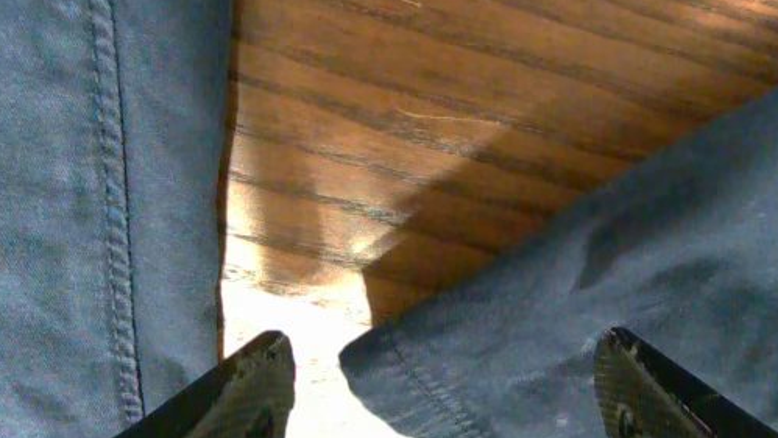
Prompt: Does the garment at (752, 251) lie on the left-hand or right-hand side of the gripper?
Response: Confirmed: right.

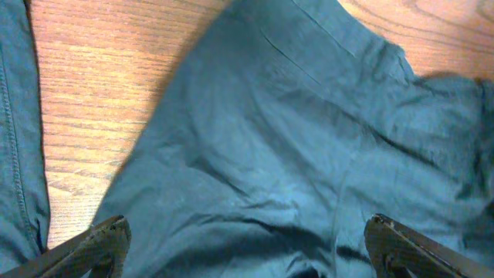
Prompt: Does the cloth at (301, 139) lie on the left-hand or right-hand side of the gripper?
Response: Confirmed: right.

